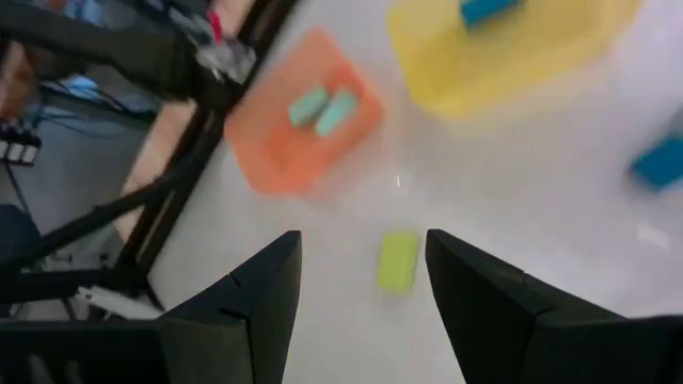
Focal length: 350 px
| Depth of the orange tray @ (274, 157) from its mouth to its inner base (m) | 0.063 |
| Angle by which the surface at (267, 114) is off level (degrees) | 75 |
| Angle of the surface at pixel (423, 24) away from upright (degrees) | 2 |
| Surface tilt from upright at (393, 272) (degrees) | 82 |
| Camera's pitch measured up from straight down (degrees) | 31 |
